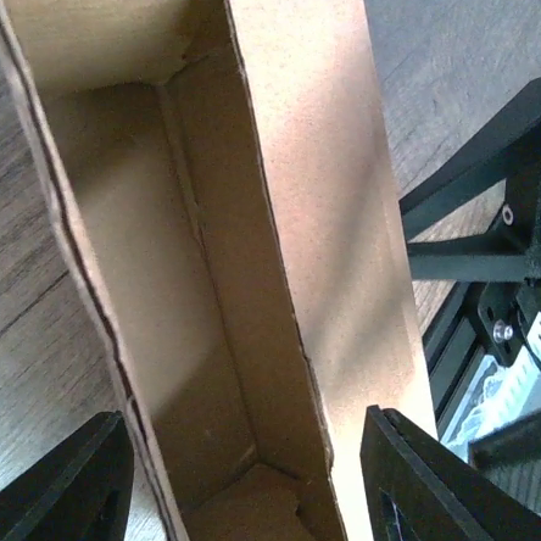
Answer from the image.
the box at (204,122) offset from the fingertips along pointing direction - 10 centimetres
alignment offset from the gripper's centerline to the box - 1 centimetre left / 5 centimetres up
